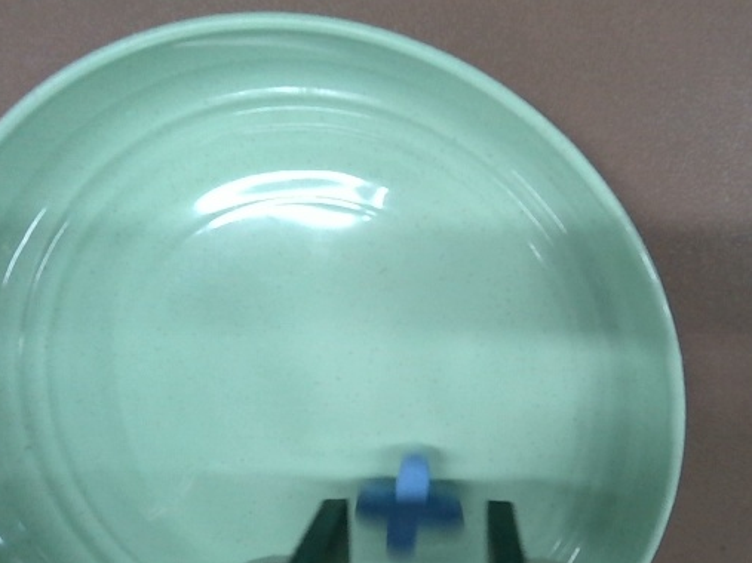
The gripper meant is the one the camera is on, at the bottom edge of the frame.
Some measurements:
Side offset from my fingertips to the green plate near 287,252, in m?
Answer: Left by 0.035 m
